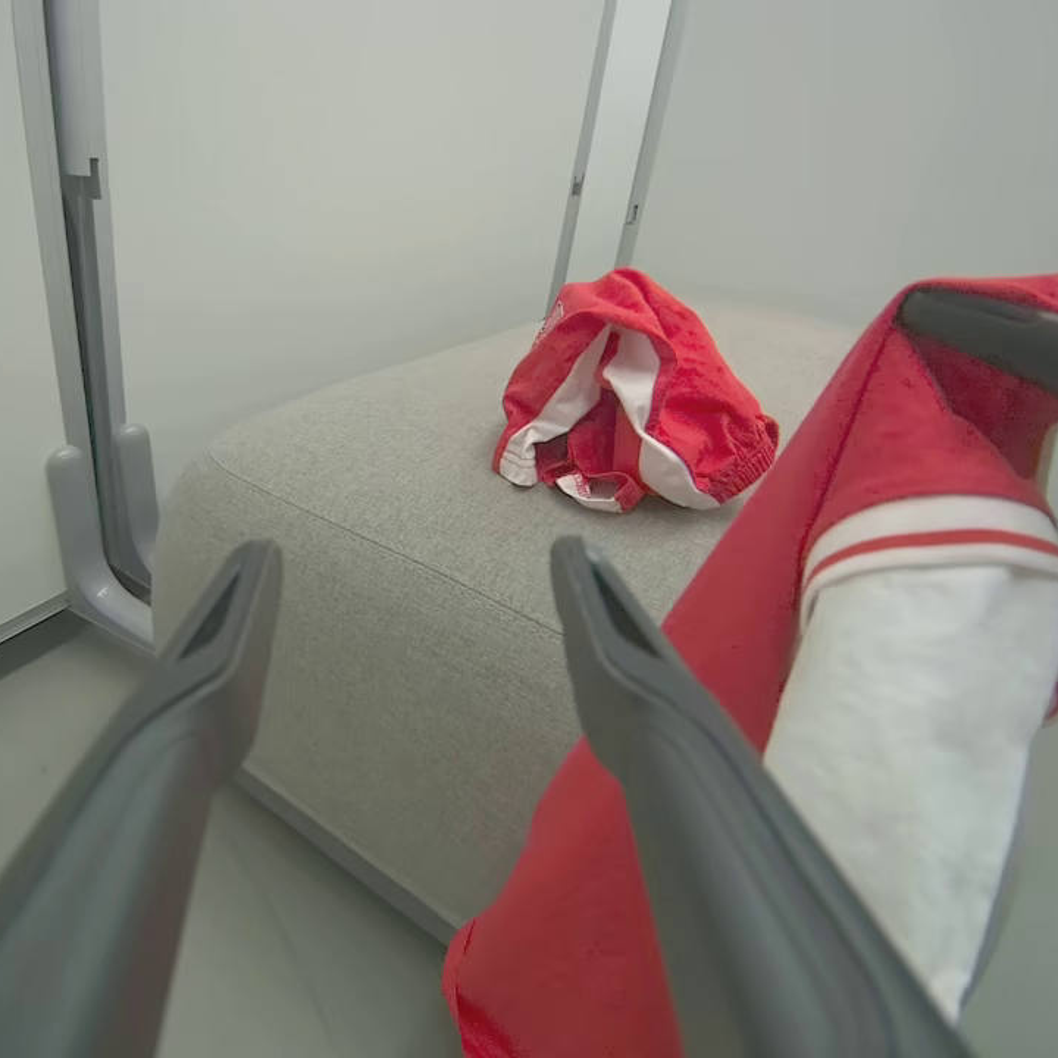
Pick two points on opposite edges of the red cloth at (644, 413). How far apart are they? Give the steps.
Actual size ≈ 13.2 cm
Edge pixels: (589, 505), (699, 322)
Size in pixels = √((699 − 589)² + (505 − 322)²) = 214 px
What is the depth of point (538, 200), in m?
1.33
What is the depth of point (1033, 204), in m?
1.00
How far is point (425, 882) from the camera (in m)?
0.44
